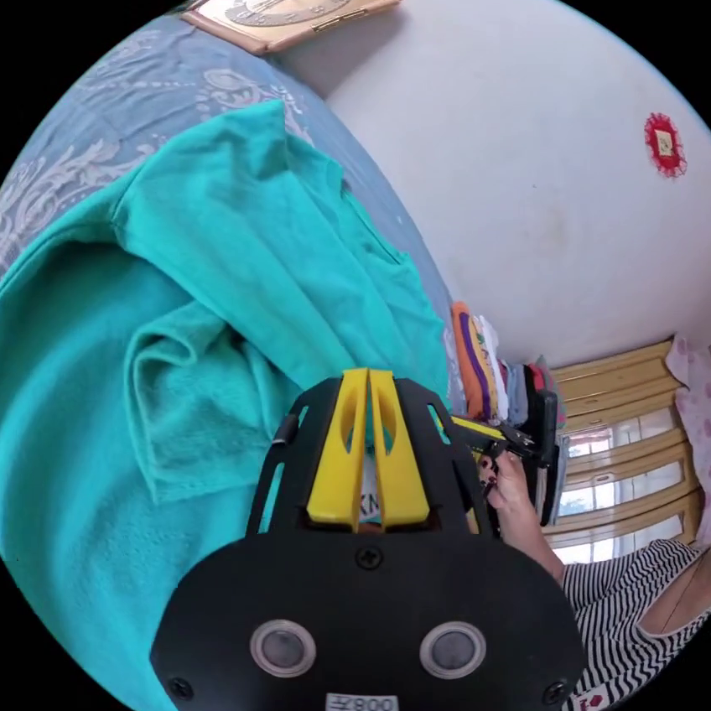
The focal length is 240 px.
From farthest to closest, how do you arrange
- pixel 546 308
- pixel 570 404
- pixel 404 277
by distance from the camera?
pixel 570 404 → pixel 546 308 → pixel 404 277

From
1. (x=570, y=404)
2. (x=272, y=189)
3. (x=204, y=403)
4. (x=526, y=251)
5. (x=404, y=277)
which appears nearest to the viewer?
(x=204, y=403)

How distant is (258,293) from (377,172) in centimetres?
71.6

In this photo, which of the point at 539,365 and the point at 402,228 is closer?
the point at 402,228

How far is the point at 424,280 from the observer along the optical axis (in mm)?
718

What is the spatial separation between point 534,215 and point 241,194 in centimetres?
103.6

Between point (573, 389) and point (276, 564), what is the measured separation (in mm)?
2264

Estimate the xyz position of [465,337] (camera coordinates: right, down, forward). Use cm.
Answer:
(45.4, -8.1, 90.6)

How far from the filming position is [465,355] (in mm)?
877

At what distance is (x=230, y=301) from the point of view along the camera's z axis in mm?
139

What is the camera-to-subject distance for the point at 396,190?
2.370ft

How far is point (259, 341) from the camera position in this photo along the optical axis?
152 mm

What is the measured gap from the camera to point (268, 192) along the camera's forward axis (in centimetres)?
22.9

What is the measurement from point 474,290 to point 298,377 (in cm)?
117.8

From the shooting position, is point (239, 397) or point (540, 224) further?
point (540, 224)

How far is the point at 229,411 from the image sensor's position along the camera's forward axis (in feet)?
0.419

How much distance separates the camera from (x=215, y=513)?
0.100 m

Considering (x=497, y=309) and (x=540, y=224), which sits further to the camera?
(x=497, y=309)

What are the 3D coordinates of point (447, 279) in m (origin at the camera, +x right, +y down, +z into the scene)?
(0.438, -0.374, 1.056)

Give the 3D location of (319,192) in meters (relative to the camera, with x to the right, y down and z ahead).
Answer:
(-0.058, -0.257, 0.321)

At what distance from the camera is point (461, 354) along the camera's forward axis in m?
0.888

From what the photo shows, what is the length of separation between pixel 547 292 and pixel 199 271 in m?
1.459

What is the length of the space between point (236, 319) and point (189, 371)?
45 mm
